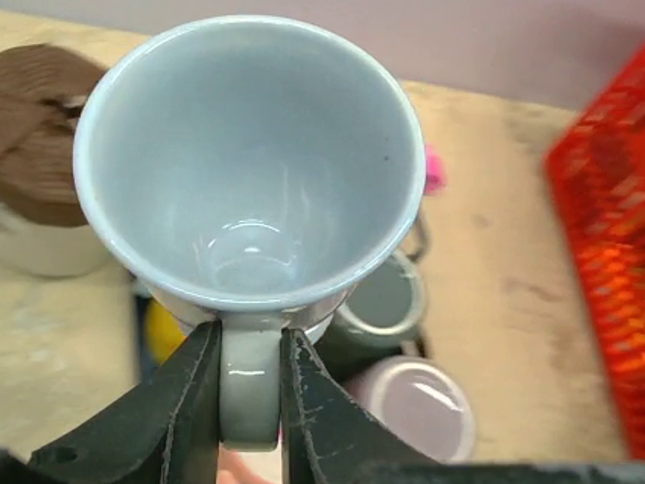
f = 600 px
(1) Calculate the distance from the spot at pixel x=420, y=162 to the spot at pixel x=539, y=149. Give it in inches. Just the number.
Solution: 24.1
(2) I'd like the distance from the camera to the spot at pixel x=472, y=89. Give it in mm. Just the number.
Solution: 711
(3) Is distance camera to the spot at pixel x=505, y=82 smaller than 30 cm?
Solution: no
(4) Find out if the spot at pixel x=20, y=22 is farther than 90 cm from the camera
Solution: no
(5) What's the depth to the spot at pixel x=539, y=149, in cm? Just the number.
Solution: 71.3
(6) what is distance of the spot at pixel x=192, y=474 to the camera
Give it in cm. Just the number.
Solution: 10.4
